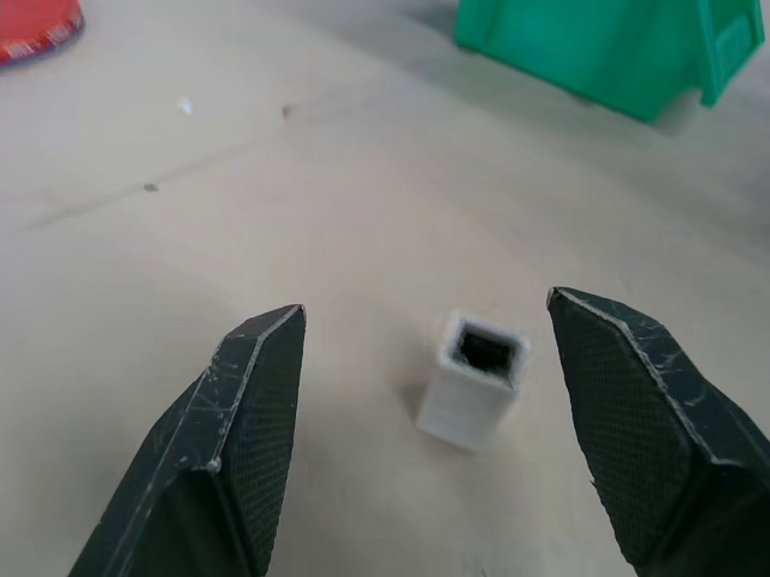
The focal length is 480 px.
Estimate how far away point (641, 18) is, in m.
0.24
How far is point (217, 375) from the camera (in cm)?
6.9
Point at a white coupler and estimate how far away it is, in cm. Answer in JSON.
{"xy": [474, 382], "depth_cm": 10.7}
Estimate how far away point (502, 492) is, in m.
0.12
